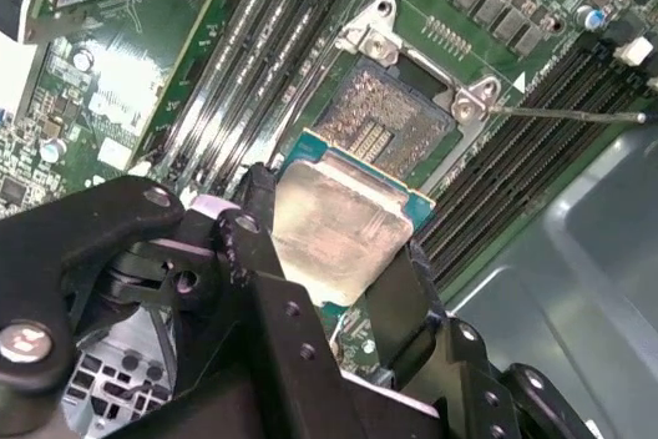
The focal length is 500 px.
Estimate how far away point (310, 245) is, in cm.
14.8
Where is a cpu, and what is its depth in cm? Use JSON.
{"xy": [339, 225], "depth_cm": 14.4}
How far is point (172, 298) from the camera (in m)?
0.10
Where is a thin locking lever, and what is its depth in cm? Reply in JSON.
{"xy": [562, 114], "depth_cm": 20.7}
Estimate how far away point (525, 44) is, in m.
0.19
